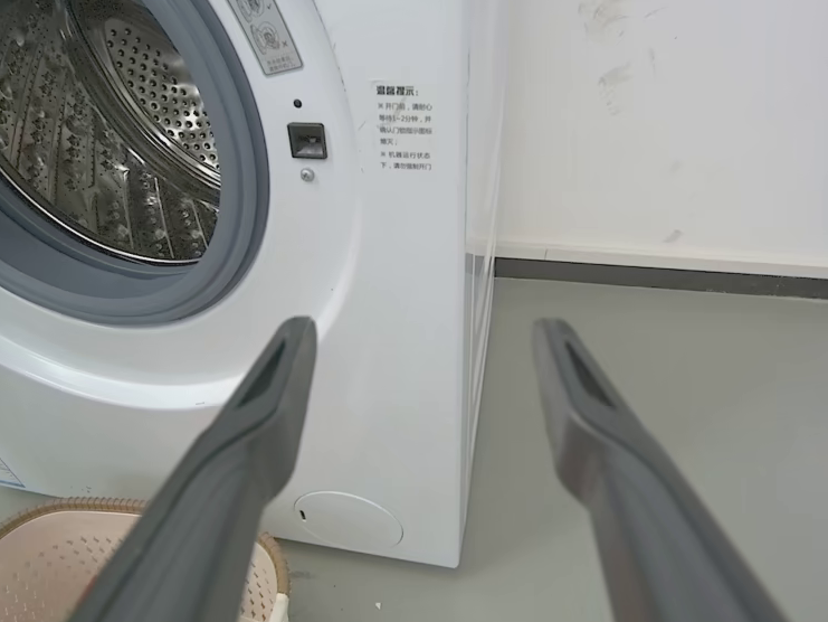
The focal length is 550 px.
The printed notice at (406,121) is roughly 3.2 centimetres across.
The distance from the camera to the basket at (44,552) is 52.9 centimetres.
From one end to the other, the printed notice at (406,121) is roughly 4.7 centimetres.
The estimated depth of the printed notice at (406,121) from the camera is 30.0 centimetres.
